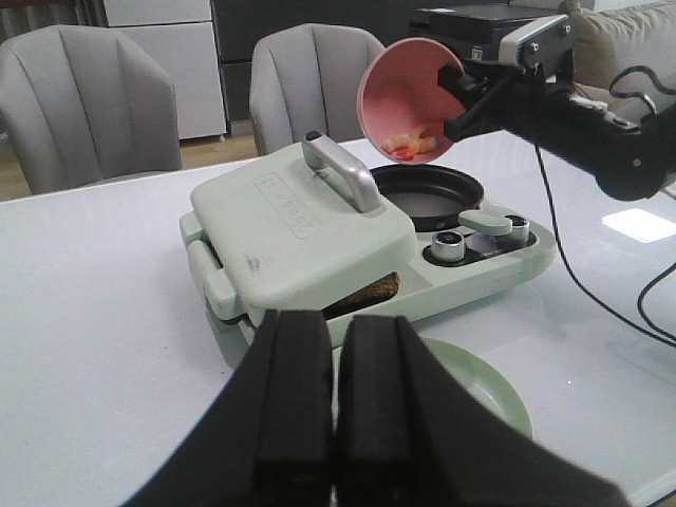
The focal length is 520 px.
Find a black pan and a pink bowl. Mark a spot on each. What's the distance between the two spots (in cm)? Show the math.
Black pan: pixel (430, 192), depth ≈ 68.7 cm
Pink bowl: pixel (399, 95), depth ≈ 58.5 cm
Difference in the image plane ≈ 11.5 cm
Depth difference = 68.7 − 58.5 = 10.2 cm
Straight-line distance = √(difference in the image plane² + depth difference²) = √(11.5² + 10.2²) = 15.4 cm
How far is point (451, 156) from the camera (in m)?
0.956
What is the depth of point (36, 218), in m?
0.773
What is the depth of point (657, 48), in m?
1.969
